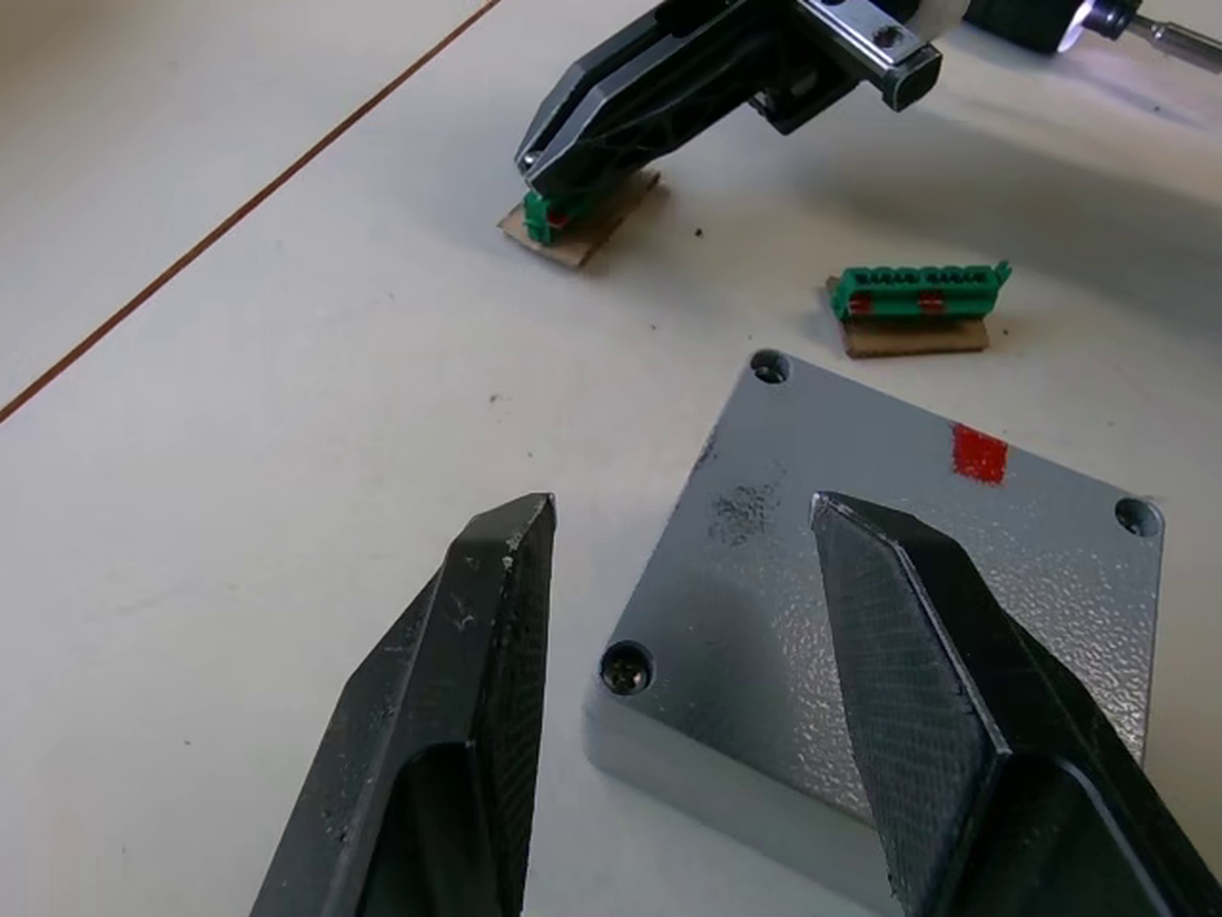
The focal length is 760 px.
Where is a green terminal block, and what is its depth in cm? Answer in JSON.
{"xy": [867, 291], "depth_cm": 20.5}
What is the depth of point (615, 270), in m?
0.225
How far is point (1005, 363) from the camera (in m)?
0.217
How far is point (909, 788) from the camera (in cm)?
7.0
